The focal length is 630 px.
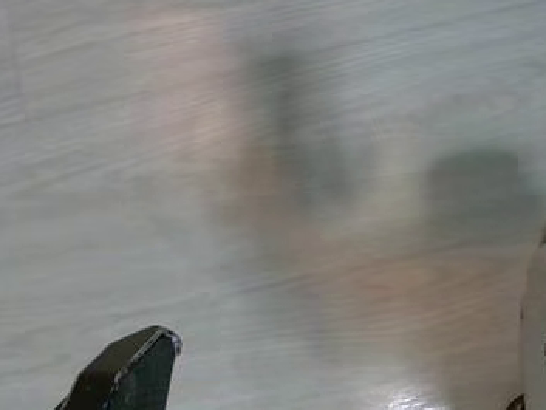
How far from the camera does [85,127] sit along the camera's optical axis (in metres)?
0.548

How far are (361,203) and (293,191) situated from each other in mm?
55

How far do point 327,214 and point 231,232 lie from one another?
0.259ft

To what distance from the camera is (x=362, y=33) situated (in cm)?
50.5

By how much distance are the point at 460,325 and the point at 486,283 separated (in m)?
0.038

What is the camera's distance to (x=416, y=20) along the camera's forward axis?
19.56 inches

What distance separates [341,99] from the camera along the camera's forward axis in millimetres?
503

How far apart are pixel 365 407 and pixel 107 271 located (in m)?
0.238

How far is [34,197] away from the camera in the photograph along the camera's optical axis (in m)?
0.550

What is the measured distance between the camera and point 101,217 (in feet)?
1.758

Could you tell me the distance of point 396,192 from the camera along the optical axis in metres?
0.487

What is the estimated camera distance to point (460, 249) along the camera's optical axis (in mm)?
470

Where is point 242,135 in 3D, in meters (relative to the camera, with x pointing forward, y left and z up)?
(0.518, 0.024, 0.056)

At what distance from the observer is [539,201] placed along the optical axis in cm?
45.6

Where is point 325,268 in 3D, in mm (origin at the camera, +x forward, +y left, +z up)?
(494, -41, -50)

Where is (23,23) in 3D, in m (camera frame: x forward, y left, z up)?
(0.570, 0.211, 0.153)

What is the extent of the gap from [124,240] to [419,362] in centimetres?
25.9

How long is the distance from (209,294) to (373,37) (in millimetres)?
241
